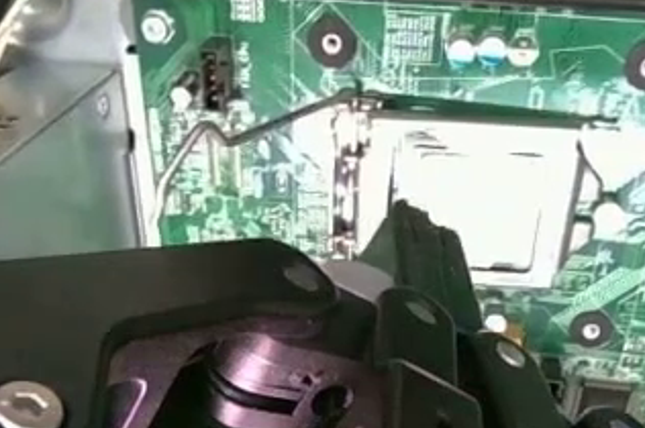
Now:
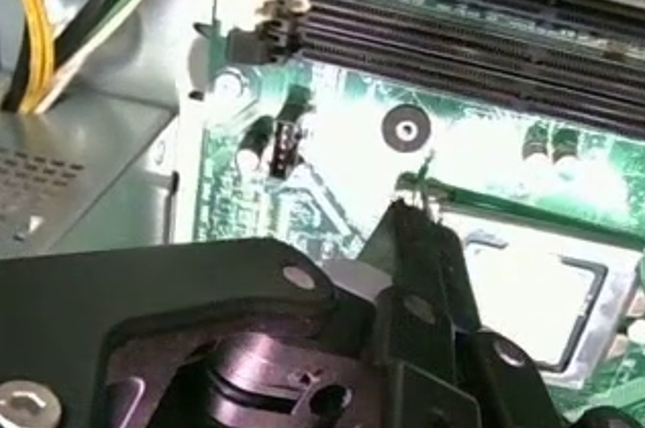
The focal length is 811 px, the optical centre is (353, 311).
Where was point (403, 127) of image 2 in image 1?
[327, 40]
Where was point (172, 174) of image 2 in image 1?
[127, 132]
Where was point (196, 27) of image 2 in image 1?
out of view
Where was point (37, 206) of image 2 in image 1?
out of view
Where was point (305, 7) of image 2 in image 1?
out of view
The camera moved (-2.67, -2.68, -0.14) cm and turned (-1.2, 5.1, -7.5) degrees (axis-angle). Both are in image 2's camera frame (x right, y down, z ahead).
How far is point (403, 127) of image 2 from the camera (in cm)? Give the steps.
In image 1: (327, 40)
Lens distortion: small
Corrected for the turn = (327, 40) rotated by (1.2, -5.1, 7.5) degrees = (291, 14)
Disparity in y = 14 - 127 = -113 px
Pixels from centre = 14 - 311 = -297 px
Depth = (focal length * move down - pixels from centre * move ahead) / disparity = (811 * (-2.68) - (-297) * (-0.14)) / (-113) = (-2173.48 - 41.58) / (-113) = -2215.06 / (-113) = 19.6 cm
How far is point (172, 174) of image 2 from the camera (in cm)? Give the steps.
In image 1: (127, 132)
Lens distortion: small
Corrected for the turn = (127, 132) rotated by (1.2, -5.1, 7.5) degrees = (73, 75)
Disparity in x = 73 - 172 = -99 px
Pixels from centre = 73 - 353 = -280 px
Depth = (focal length * move right - pixels from centre * move ahead) / disparity = (811 * (-2.67) - (-280) * (-0.14)) / (-99) = (-2165.37 - 39.2) / (-99) = -2204.57 / (-99) = 22.3 cm
